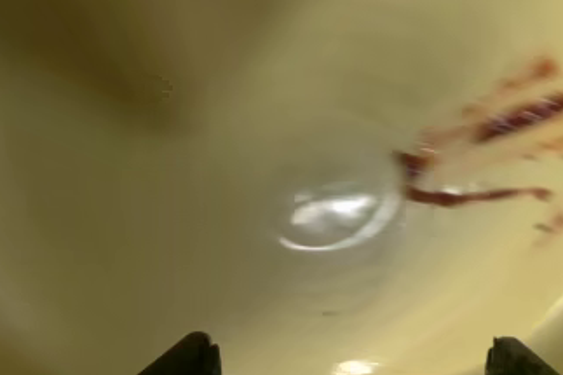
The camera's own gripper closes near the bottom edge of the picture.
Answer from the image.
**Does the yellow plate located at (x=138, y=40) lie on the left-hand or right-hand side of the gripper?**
Left.

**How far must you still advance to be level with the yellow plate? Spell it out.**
Four centimetres.

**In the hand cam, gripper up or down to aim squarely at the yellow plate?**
Up.

